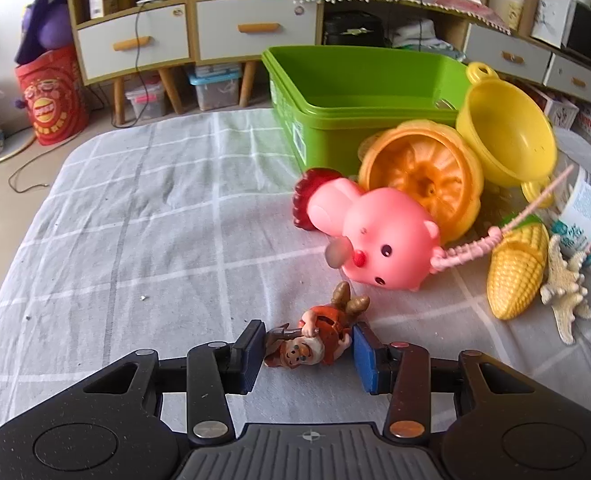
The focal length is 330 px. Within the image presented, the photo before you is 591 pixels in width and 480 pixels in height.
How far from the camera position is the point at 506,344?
154mm

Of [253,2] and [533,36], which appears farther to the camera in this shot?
[533,36]

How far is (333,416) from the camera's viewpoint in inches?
5.30

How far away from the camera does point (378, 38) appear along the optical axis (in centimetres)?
89.8

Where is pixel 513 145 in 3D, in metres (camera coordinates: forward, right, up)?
(0.203, 0.161, 0.073)

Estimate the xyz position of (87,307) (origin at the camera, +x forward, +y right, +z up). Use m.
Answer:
(0.171, -0.127, -0.039)

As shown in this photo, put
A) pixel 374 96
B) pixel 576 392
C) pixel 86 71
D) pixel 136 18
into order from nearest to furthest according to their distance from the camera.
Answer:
1. pixel 576 392
2. pixel 374 96
3. pixel 136 18
4. pixel 86 71

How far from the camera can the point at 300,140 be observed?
0.240 metres

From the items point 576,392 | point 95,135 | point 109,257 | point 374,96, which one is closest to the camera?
point 576,392

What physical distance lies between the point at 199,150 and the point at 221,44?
0.796 metres

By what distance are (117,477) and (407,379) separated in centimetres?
7.2

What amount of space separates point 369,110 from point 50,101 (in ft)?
3.980

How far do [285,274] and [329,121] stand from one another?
97 millimetres

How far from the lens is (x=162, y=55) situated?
0.857 m

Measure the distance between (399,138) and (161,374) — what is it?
184mm

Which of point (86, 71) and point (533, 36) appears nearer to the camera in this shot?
point (86, 71)

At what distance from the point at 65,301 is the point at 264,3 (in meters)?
0.967

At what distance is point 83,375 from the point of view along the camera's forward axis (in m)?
0.142

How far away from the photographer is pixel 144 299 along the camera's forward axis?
0.177 m

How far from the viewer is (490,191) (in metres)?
0.193

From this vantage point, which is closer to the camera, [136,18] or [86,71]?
[136,18]

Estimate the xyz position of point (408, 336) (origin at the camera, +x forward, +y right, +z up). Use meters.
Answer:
(0.162, 0.059, -0.050)

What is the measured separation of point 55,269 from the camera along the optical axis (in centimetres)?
19.0
